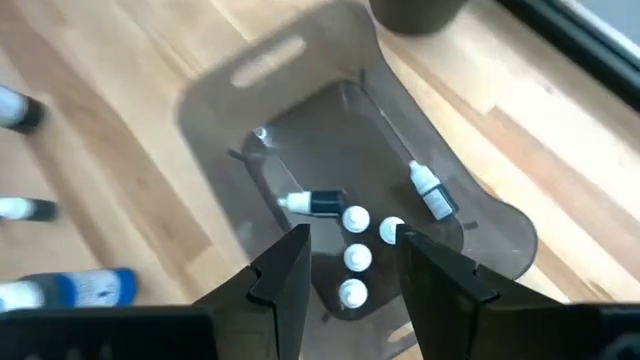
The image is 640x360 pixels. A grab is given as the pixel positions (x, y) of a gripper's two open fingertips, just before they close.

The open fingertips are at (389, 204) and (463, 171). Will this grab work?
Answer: Yes

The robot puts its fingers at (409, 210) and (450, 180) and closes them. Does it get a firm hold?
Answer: Yes

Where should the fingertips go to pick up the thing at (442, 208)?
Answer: [[404, 203], [451, 177]]

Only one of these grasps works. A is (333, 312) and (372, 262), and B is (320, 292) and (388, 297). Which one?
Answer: B

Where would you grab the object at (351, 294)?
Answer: [[328, 286], [381, 290]]

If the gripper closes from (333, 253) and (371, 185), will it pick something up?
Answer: No

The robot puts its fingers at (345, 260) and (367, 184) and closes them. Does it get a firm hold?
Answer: No

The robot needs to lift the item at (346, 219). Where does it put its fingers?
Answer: [[318, 222], [397, 221]]

